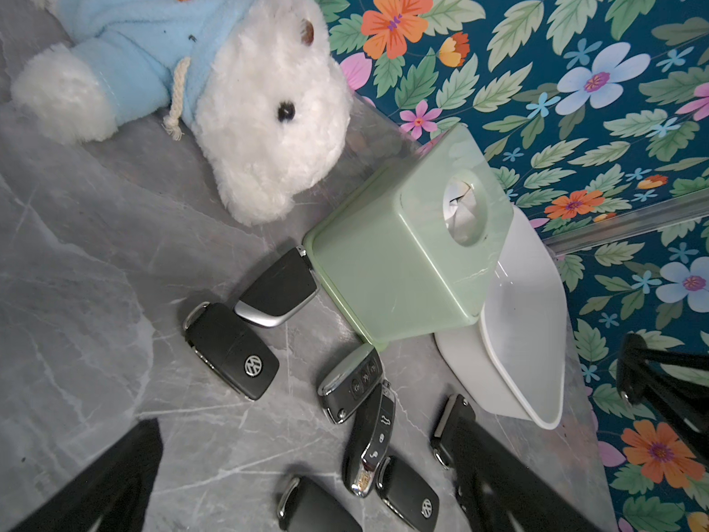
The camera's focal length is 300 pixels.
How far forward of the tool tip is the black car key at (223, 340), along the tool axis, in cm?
about 9.0 cm
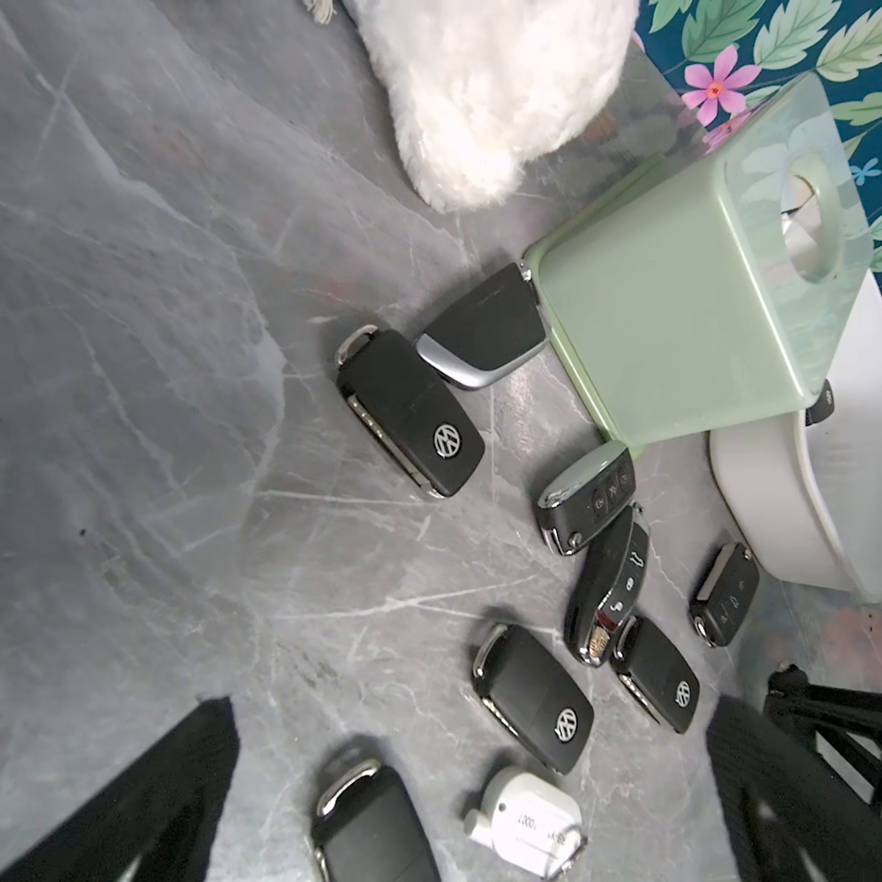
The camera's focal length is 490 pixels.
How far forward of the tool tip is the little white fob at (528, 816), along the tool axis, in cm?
about 5.1 cm
